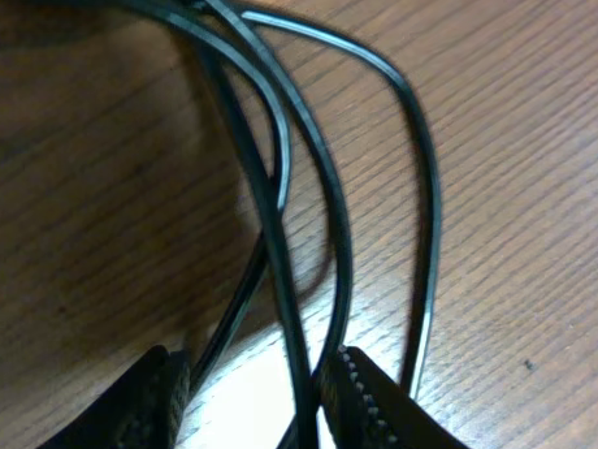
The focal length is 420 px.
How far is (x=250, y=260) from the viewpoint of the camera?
0.109m

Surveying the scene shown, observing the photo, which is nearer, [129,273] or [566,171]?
[129,273]

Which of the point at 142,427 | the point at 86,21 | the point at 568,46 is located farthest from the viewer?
the point at 568,46

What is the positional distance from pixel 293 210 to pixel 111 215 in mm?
45

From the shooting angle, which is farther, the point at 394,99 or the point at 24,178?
the point at 394,99

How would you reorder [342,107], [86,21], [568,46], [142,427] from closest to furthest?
1. [142,427]
2. [86,21]
3. [342,107]
4. [568,46]

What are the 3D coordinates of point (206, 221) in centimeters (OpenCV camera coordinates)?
(-2.3, -0.1, 10.4)

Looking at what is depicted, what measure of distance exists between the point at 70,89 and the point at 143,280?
0.155 ft

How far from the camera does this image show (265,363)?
115 millimetres

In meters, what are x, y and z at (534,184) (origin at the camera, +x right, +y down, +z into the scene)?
(0.071, -0.012, 0.135)

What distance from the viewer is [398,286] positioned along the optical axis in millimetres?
125

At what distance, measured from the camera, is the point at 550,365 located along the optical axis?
0.149m

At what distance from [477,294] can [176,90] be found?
0.106 m

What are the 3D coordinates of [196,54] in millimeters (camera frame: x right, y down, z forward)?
(-24, -40, 96)

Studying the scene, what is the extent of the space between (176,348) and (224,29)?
79 mm

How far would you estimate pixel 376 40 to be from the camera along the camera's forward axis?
0.111 metres

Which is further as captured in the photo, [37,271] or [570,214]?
[570,214]

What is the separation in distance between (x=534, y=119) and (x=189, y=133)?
0.102 meters

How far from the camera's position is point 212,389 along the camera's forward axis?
0.111 metres

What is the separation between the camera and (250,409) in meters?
0.115

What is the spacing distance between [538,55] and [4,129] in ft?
0.469

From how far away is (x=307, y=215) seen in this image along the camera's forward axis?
0.112 metres

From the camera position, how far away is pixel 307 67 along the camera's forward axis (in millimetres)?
106
